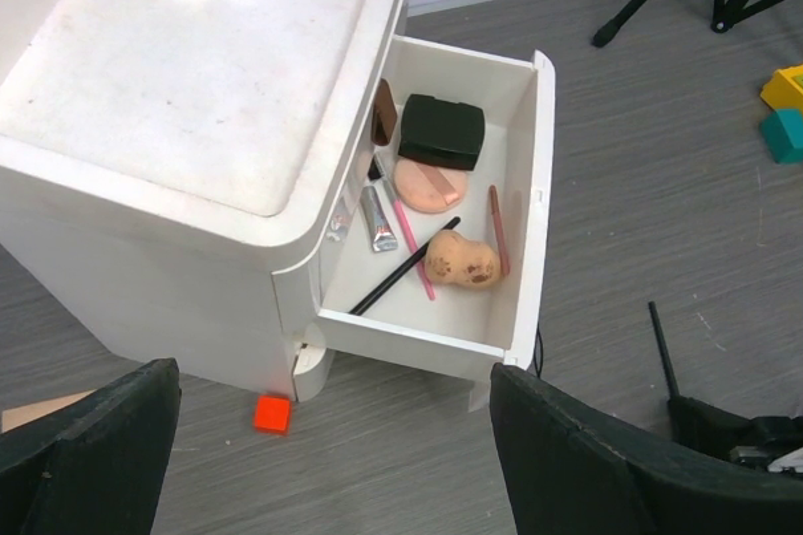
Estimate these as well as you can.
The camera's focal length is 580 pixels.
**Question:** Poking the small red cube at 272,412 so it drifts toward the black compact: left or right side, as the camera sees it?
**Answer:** left

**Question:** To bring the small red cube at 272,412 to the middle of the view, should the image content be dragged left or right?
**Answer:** right

